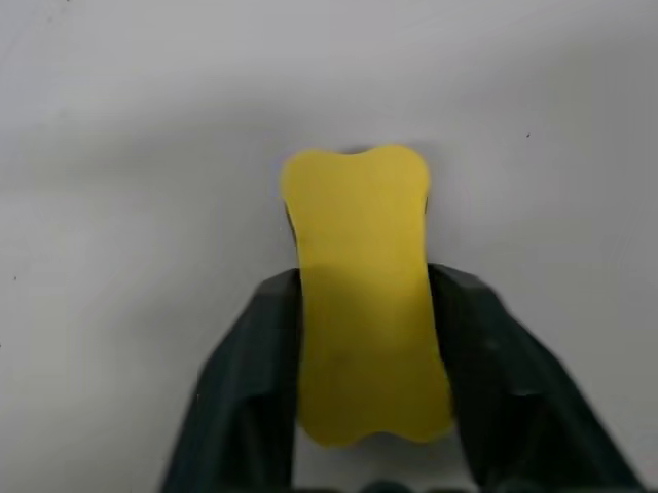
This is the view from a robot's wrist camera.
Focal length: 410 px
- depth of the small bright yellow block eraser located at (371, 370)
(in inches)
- Approximately 3.4 in.
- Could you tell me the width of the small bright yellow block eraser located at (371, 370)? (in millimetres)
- Around 28 mm, I'd say.
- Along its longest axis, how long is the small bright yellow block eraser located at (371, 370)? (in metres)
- Around 0.062 m, longest side.
